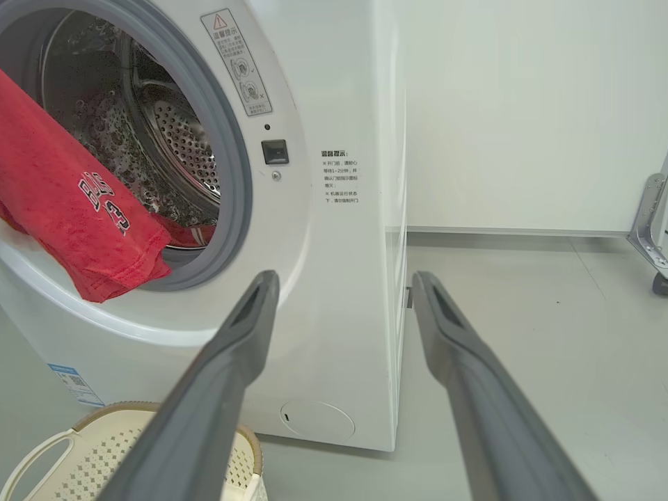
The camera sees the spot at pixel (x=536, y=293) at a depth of 78 centimeters.
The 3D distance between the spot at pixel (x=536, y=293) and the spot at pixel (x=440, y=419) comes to 41 centimeters.
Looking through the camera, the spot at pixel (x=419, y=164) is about 83 centimeters away.
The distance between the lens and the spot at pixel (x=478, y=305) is 77 centimeters.
